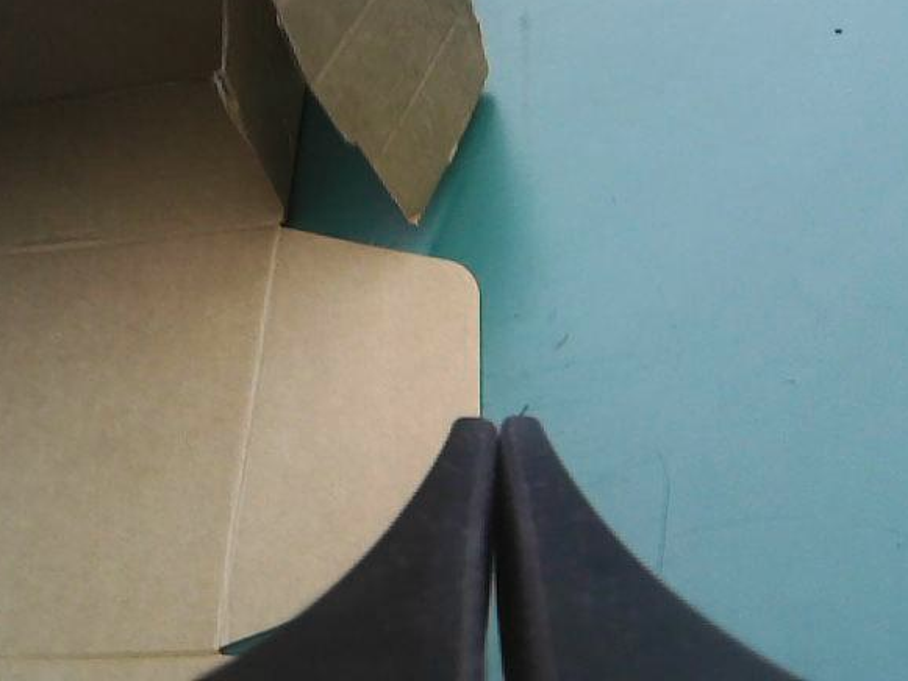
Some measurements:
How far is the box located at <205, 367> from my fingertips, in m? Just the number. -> 0.248
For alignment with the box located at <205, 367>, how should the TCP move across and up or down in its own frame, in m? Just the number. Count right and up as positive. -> (-0.124, -0.086)
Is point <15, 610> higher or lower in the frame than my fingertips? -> lower
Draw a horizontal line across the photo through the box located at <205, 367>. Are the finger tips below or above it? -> below
